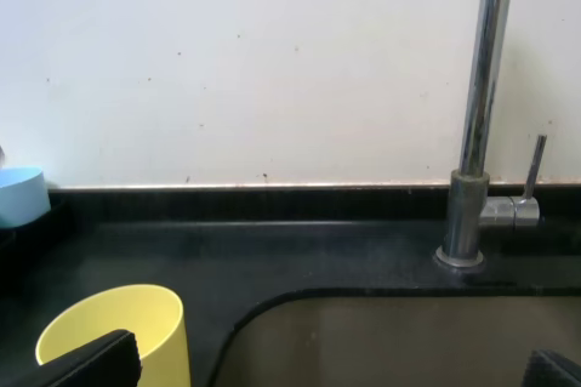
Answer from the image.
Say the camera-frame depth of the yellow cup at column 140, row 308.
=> 26.6 centimeters
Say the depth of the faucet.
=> 41.5 centimeters
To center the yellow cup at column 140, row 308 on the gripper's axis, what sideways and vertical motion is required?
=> 13.1 centimeters to the left, 10.3 centimeters down
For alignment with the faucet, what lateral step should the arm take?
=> 14.6 centimeters to the right
